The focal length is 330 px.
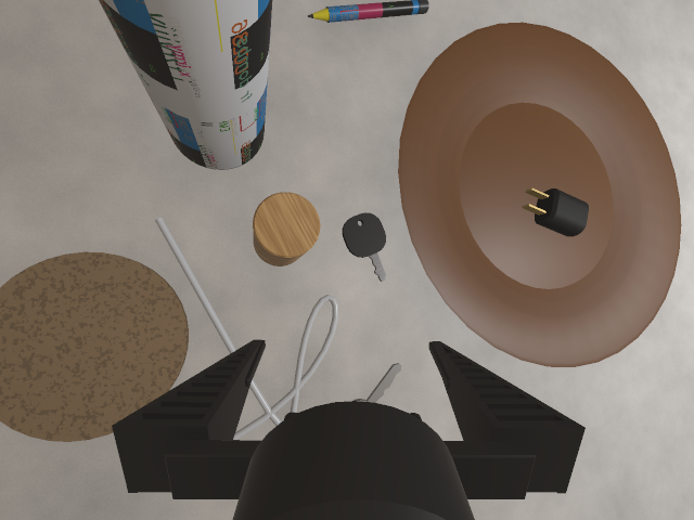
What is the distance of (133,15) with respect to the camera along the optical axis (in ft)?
0.289

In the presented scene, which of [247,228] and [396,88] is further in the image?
[396,88]

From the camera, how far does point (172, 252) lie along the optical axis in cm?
18.6

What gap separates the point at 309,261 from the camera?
0.206m

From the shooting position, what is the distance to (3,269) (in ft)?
0.538

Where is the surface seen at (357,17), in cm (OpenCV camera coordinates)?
(0.7, -16.8, 22.8)

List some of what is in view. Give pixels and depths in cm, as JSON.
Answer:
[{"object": "coaster", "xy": [86, 345], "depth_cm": 16.7}, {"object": "can", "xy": [202, 70], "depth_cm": 10.8}, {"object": "plate", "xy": [541, 138], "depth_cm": 26.3}, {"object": "charger", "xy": [558, 211], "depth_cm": 23.5}, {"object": "cylinder", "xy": [284, 228], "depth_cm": 15.3}, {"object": "pen", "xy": [371, 11], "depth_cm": 22.8}]

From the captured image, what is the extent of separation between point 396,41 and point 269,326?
0.220 m

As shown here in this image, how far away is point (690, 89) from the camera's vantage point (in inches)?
12.90

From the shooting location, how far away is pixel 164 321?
0.177 metres

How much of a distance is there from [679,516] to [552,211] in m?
0.275

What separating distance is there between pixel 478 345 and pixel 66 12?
32.3cm

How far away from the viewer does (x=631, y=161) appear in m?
0.279

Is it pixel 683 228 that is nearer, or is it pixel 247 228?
pixel 247 228

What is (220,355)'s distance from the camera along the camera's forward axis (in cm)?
18.7

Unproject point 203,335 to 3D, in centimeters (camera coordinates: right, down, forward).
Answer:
(-8.1, 4.3, 18.5)

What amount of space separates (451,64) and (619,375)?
276 mm

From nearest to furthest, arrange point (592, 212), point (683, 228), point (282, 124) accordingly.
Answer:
point (282, 124), point (592, 212), point (683, 228)
